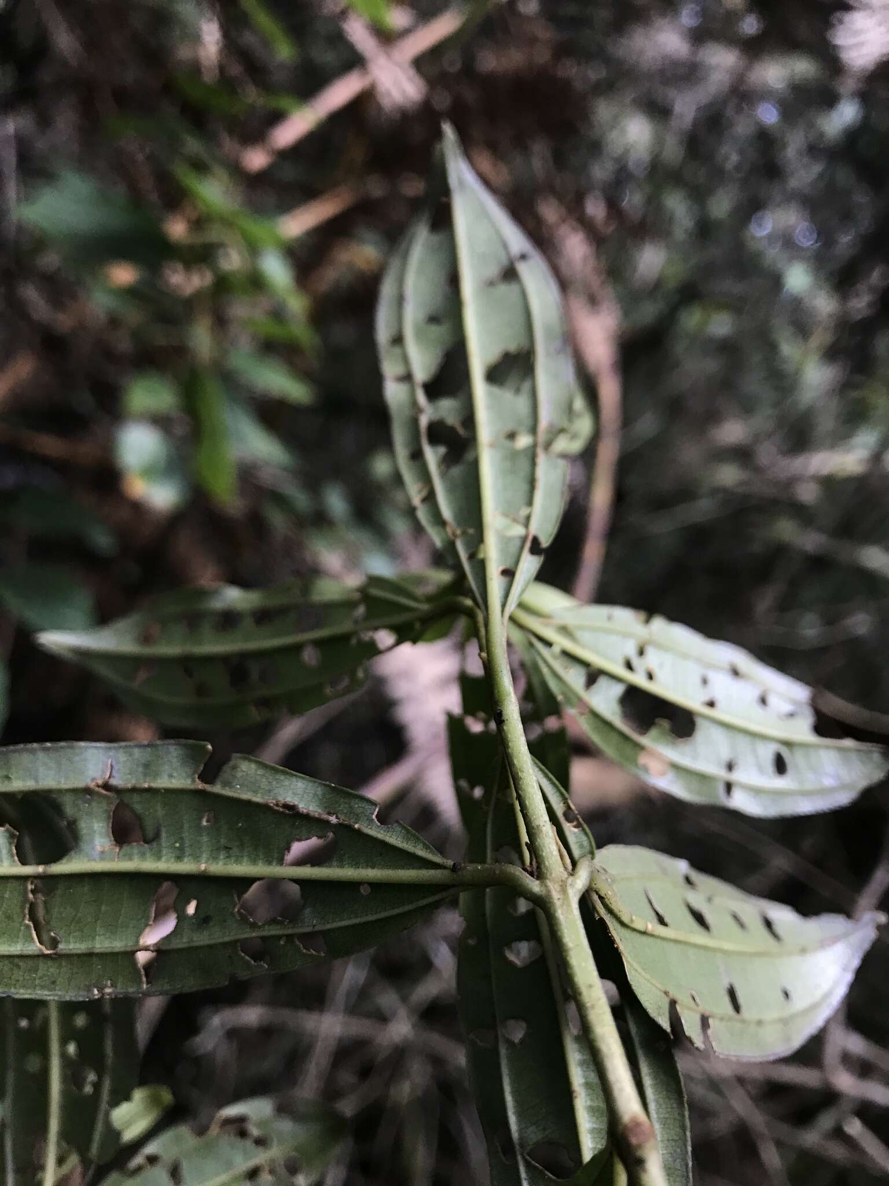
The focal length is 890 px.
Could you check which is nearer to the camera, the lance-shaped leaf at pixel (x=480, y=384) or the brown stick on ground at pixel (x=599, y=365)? The lance-shaped leaf
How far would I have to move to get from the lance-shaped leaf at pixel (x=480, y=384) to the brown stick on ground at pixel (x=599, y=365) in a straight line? 18.5 cm
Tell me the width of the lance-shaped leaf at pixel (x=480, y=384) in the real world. 4.4 cm
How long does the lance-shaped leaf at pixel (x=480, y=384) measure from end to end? 11.4 cm
